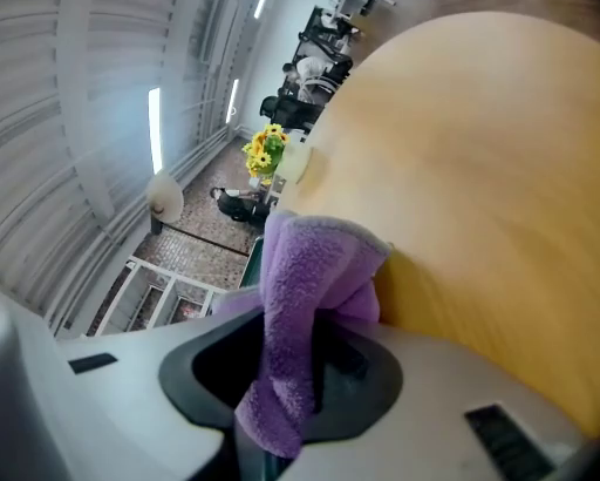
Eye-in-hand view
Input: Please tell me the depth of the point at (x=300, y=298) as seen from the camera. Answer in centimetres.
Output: 8.2 cm
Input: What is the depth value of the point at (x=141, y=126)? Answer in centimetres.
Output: 171.0 cm
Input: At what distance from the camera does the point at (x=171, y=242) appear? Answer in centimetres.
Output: 241.6 cm
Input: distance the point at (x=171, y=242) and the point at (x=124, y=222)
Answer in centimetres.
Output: 78.9 cm
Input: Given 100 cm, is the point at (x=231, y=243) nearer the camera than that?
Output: no
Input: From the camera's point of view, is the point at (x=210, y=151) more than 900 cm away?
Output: no
